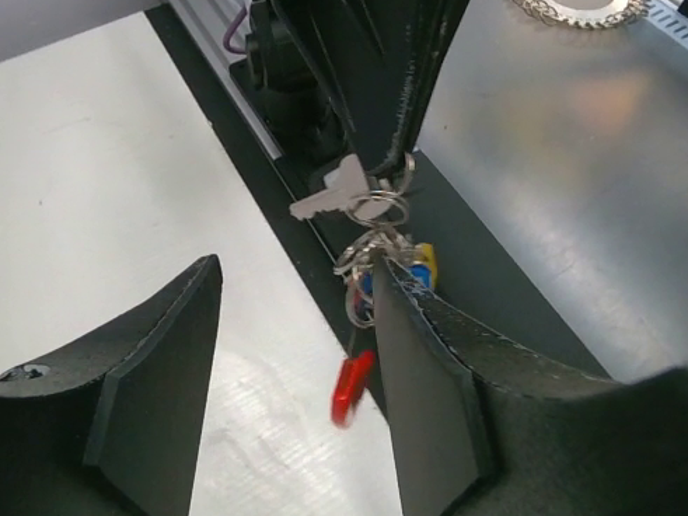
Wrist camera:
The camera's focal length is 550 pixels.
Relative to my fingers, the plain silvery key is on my right.
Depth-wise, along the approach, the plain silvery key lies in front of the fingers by 2 inches.
